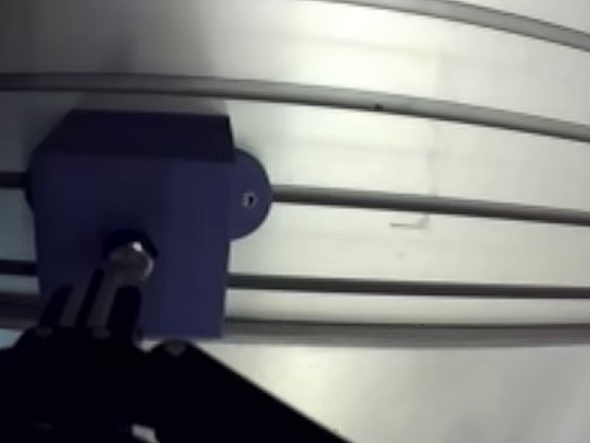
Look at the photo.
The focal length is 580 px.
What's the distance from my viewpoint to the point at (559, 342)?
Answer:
33.7 cm
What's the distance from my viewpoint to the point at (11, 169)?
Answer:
25.5 cm
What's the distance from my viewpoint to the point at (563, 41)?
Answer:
27.5 cm
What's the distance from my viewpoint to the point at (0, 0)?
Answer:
22.3 cm
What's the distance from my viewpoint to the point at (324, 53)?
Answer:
25.7 cm
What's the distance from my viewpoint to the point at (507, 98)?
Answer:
27.7 cm
